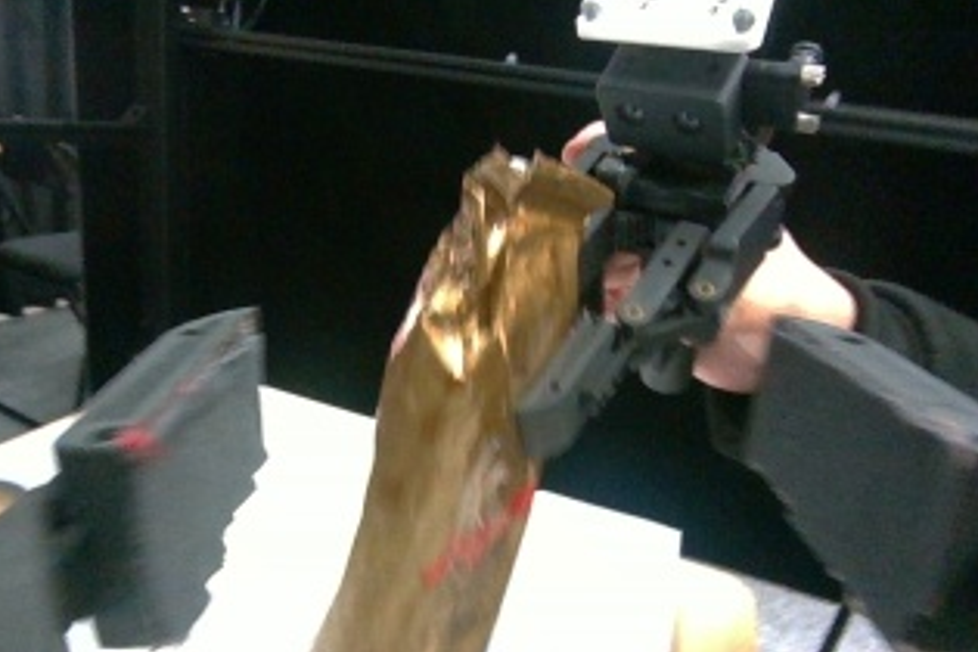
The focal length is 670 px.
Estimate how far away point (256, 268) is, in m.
1.45
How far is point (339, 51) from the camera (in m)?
1.25
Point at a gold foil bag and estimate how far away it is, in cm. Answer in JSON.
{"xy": [464, 473], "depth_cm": 16.8}
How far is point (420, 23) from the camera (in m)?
1.28
